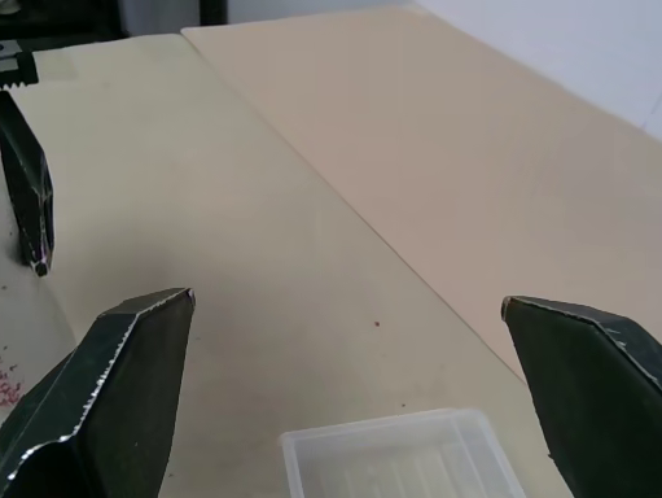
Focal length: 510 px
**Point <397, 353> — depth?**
Somewhere near 325 millimetres.

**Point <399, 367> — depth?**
Somewhere near 317 millimetres.

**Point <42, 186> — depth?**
Somewhere near 163 millimetres.

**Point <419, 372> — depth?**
Somewhere near 316 millimetres.

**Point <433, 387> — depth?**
Somewhere near 308 millimetres.

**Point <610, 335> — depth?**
Somewhere near 74 millimetres.

